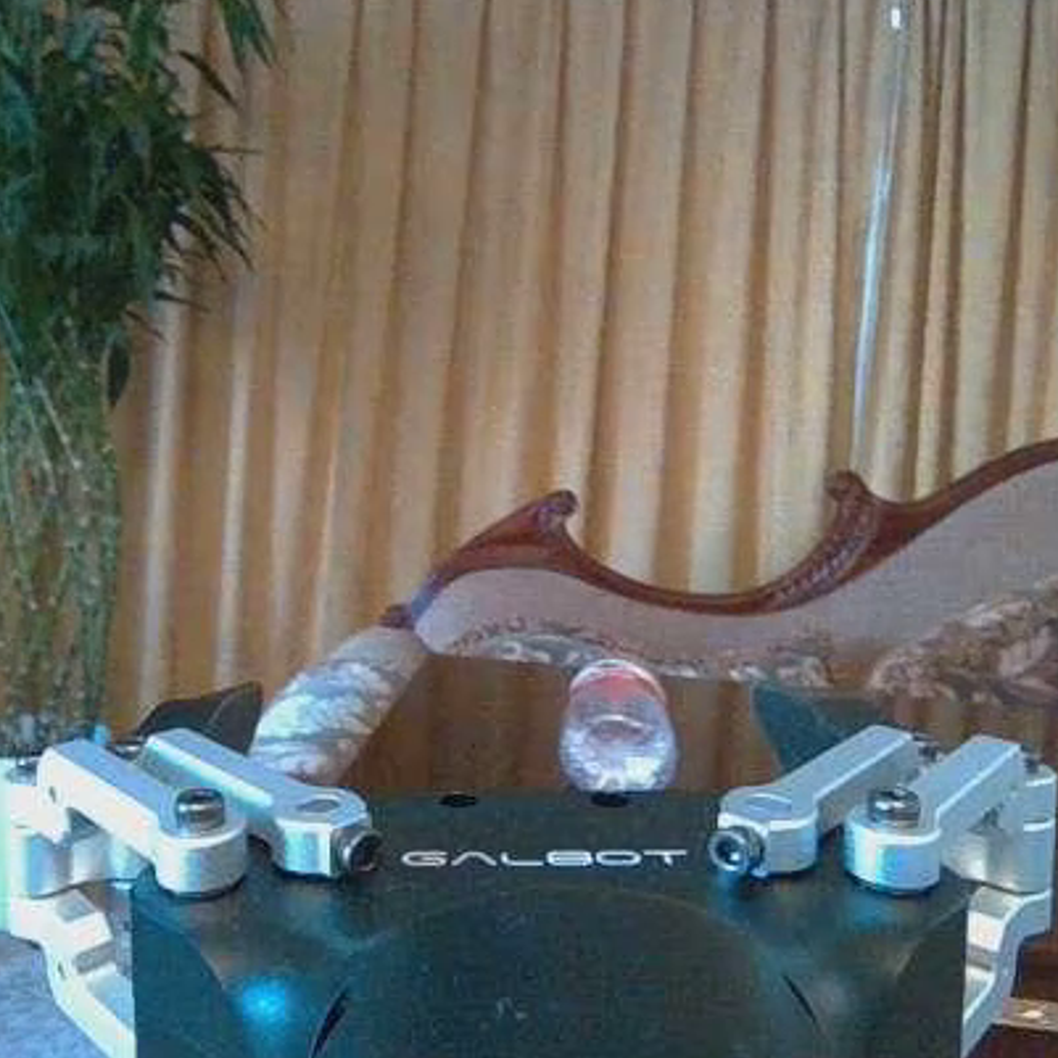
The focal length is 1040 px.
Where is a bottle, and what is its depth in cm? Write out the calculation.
Position in the image: (616, 732)
Edge pixels: (563, 725), (671, 725)
Size in pixels = 671 − 563 = 108 px
Physical size ≈ 6.2 cm
Depth = focal length × physical size / size in pixels = 1040 × 6.2 / 108 = 59.7 cm
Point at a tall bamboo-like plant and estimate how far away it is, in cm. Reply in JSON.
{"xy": [59, 172], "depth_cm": 192.6}
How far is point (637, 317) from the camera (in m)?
2.58
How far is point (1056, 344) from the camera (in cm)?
250.5
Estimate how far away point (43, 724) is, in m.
2.10
